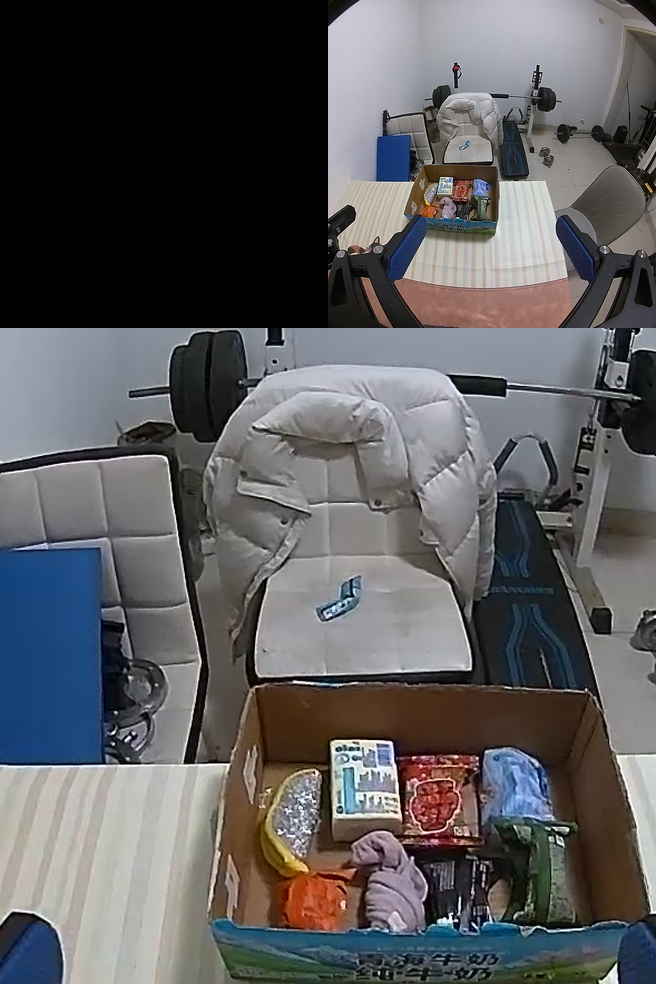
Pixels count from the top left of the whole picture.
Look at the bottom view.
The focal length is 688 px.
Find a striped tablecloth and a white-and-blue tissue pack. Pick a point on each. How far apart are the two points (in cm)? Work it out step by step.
Striped tablecloth: at (66, 854), depth ~ 63.2 cm
White-and-blue tissue pack: at (363, 787), depth ~ 61.4 cm
Offset across the image ~ 29.9 cm
Depth offset = 63.2 - 61.4 = 1.8 cm
Total distance = sqrt(offset across the image**2 + depth offset**2) = sqrt(29.9**2 + 1.8**2) = 30.0 cm
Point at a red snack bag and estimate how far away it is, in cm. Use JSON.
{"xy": [441, 798], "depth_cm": 62.7}
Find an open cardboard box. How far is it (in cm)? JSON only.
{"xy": [428, 959], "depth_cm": 48.9}
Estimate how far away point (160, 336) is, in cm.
178.9
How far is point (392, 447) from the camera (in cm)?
129.2
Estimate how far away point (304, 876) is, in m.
0.551
